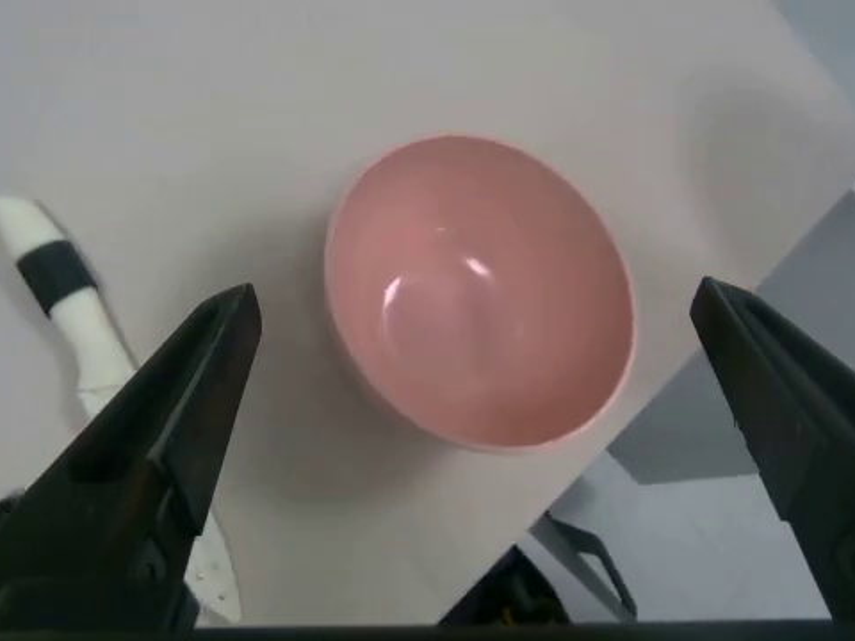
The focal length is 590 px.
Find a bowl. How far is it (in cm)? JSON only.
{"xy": [481, 292], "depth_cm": 32.2}
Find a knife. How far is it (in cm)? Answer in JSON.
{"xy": [65, 305], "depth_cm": 24.5}
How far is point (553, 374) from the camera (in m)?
0.291
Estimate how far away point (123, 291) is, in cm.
26.7
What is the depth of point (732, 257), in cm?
44.3
